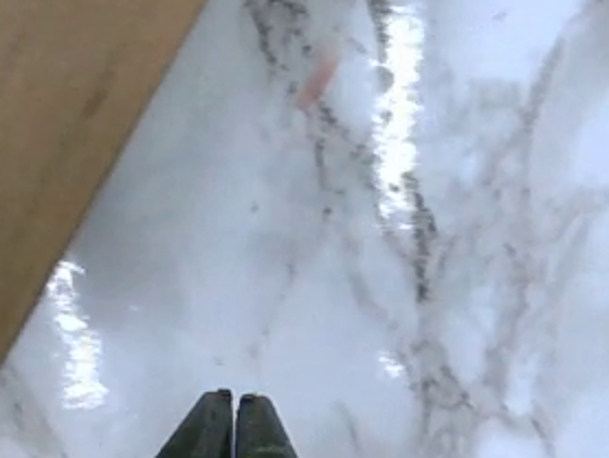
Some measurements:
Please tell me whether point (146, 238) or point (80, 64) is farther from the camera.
point (146, 238)

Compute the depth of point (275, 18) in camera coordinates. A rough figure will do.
176 millimeters

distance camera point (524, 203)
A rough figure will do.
195 millimeters

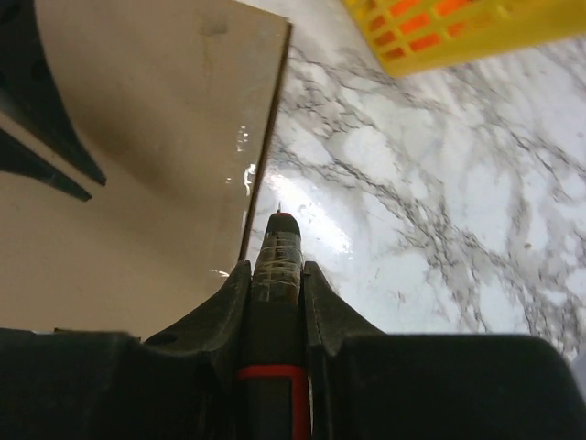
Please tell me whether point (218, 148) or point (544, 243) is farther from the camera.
point (544, 243)

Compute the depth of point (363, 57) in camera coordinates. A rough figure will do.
341 millimeters

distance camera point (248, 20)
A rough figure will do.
257 millimeters

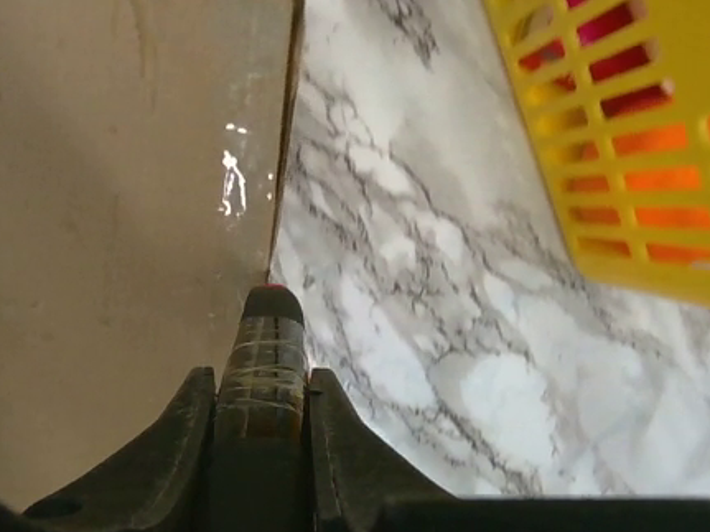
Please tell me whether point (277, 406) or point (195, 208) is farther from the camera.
point (195, 208)

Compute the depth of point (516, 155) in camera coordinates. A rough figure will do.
331 millimeters

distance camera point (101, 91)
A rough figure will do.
215 millimeters

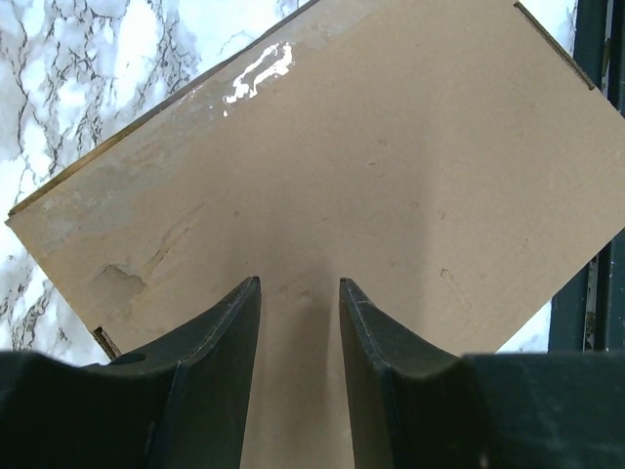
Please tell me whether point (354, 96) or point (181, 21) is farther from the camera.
point (181, 21)

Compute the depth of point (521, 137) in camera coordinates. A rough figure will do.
186 millimeters

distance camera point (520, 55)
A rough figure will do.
191 millimeters

